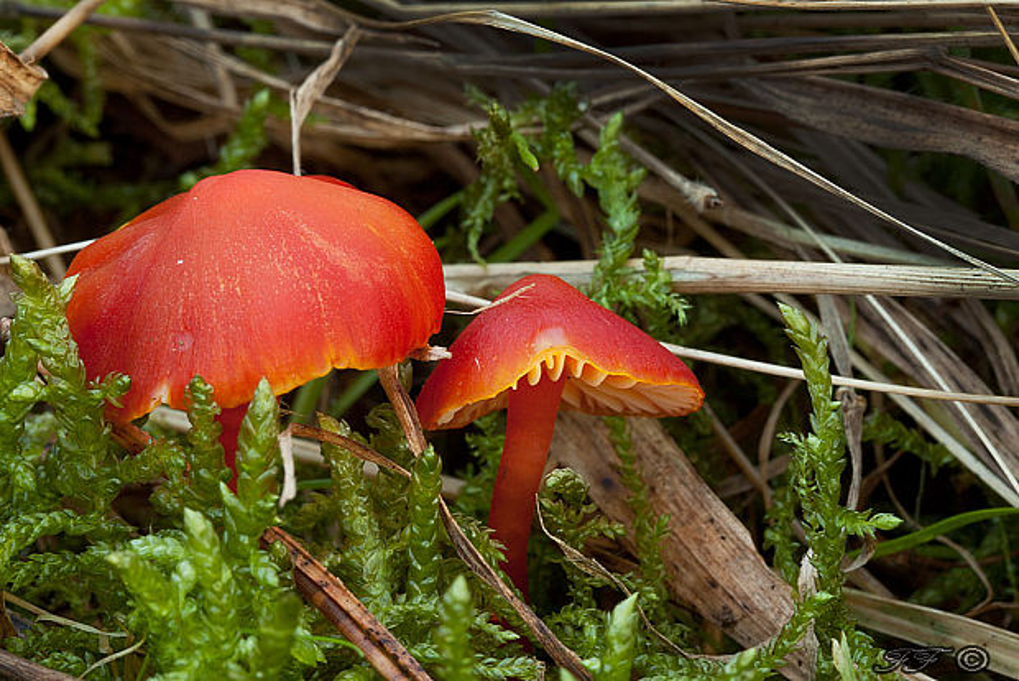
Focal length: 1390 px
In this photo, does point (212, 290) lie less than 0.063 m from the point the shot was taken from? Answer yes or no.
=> no
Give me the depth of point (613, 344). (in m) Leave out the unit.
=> 0.103
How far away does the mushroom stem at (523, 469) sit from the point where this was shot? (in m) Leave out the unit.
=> 0.112
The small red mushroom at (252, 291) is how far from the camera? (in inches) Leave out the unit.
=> 3.8
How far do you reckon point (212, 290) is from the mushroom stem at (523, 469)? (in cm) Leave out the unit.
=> 3.0
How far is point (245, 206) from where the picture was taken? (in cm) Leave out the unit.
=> 10.0
